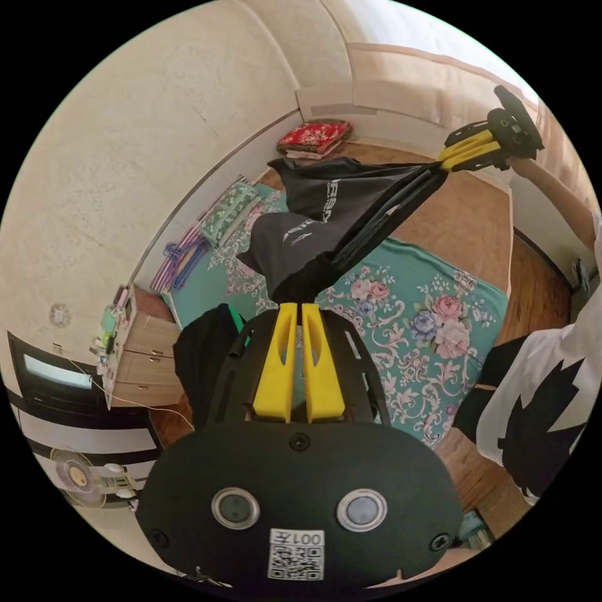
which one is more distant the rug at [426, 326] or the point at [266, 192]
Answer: point at [266, 192]
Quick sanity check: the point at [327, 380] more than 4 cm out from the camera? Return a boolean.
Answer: true
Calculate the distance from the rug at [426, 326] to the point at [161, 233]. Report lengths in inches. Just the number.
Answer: 64.0
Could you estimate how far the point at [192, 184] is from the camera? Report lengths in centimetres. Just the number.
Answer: 93.6
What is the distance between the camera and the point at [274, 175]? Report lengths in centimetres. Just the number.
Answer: 112.2
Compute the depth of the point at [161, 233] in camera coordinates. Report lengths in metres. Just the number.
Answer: 0.964
